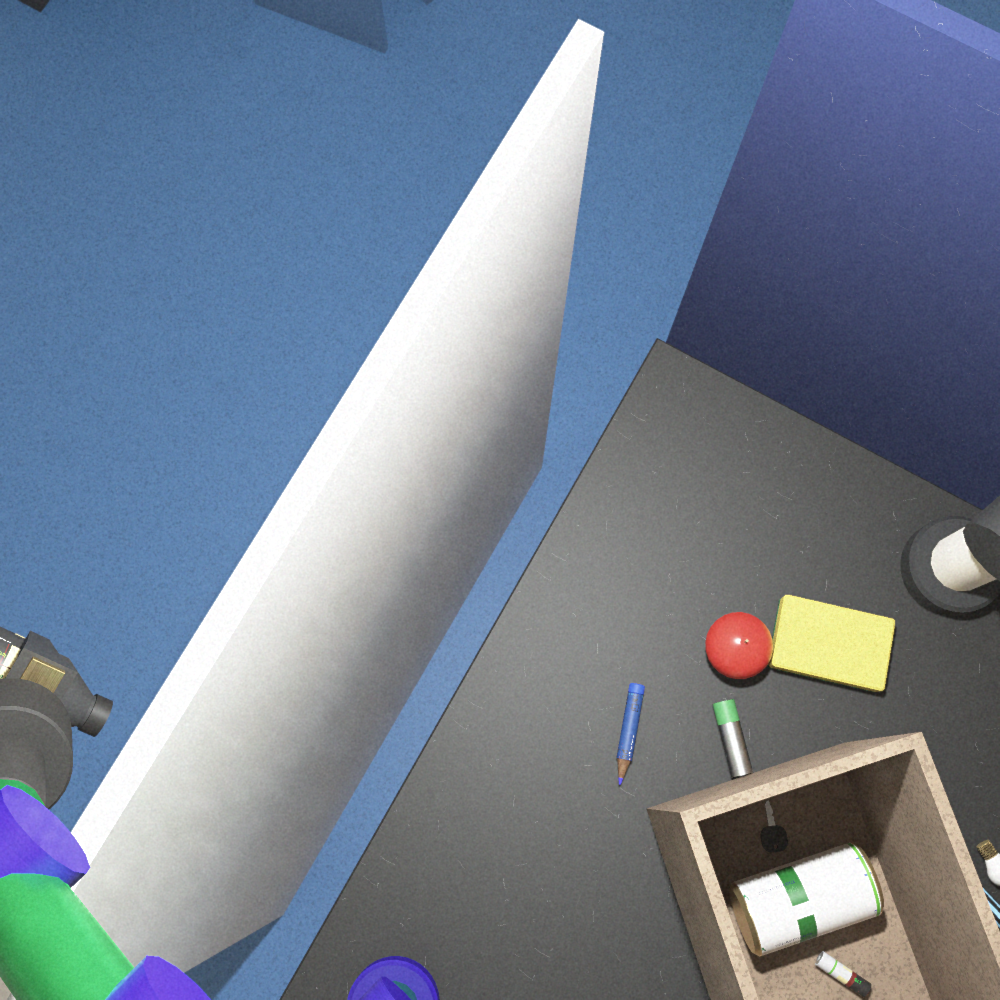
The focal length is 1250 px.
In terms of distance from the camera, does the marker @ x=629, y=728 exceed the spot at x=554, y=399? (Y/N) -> N
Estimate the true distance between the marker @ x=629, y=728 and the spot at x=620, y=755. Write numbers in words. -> Three centimetres
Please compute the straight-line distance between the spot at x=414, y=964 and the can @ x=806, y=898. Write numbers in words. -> Thirty-five centimetres
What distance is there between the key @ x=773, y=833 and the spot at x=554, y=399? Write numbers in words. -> One hundred four centimetres
